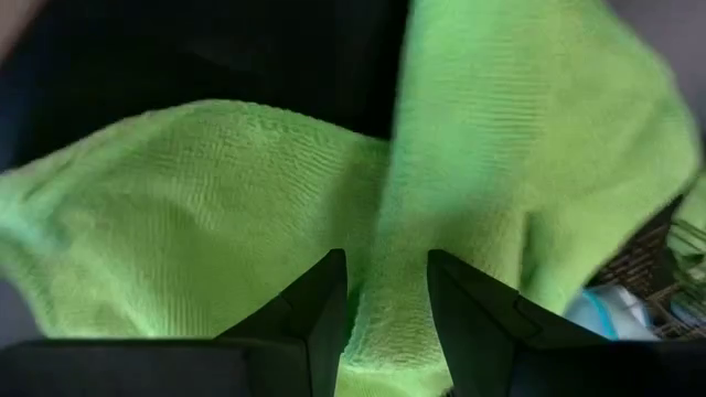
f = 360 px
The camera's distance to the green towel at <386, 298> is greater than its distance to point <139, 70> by 2.8 cm.
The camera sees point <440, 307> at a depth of 9.1 cm.
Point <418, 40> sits 8.3 cm from the camera.
